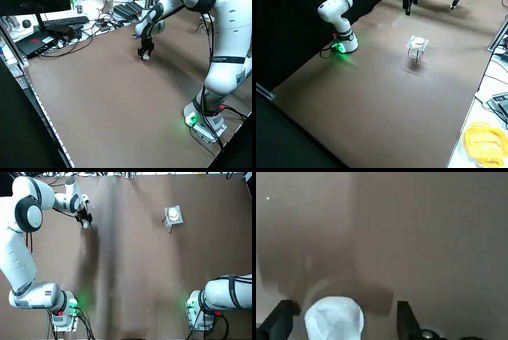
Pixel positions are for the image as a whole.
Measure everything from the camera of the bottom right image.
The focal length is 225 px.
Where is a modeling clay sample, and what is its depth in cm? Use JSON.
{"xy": [334, 332], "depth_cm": 14.5}
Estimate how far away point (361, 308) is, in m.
0.154
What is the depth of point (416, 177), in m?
0.131
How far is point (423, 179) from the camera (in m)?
0.131
